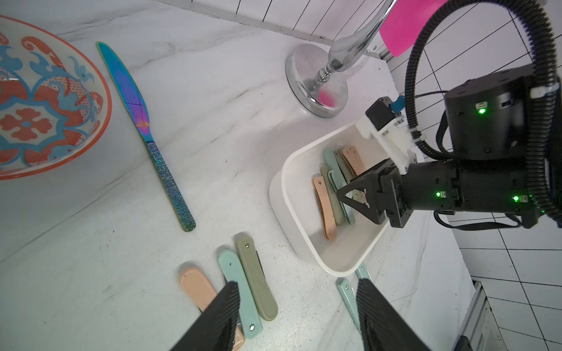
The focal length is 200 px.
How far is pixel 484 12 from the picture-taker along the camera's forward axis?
0.489 meters

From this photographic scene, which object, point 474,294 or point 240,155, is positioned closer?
point 240,155

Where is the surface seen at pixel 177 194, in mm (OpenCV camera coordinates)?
(-128, 19, 222)

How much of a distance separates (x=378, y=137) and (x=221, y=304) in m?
0.237

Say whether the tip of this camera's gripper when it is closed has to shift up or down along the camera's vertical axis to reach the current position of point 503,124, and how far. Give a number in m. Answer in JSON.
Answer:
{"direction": "up", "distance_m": 0.090}

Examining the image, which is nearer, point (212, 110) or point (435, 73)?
point (212, 110)

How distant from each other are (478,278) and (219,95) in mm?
819

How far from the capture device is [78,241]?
17.6cm

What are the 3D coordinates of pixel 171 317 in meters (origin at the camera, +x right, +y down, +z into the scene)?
(-0.119, 0.131, 0.196)

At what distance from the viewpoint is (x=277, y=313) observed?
0.242 meters

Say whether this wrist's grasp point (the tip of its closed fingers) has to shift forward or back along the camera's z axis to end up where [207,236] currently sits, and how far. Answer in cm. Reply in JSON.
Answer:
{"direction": "forward", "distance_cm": 13.6}

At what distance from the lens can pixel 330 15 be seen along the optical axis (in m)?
0.458

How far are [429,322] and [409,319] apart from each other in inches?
2.87

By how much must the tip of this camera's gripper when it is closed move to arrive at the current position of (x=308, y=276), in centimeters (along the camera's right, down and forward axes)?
(2.6, 8.6, 19.3)

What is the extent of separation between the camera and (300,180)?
32.4 centimetres

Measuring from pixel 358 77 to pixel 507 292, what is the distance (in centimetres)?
68.4

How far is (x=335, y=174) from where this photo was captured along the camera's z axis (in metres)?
0.357

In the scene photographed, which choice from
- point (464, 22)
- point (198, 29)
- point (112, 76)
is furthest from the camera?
point (464, 22)

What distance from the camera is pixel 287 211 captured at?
23.4 centimetres

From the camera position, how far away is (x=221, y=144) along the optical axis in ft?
0.885

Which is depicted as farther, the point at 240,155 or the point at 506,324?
the point at 506,324

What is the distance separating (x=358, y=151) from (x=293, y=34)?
11.47 inches

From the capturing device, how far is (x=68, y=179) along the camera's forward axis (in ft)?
0.598

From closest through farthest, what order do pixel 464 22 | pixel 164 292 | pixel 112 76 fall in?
pixel 164 292
pixel 112 76
pixel 464 22

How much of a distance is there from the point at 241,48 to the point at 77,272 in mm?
339

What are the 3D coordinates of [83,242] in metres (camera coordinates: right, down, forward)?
(-0.187, 0.056, 0.177)

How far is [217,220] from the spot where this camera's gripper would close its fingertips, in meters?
0.172
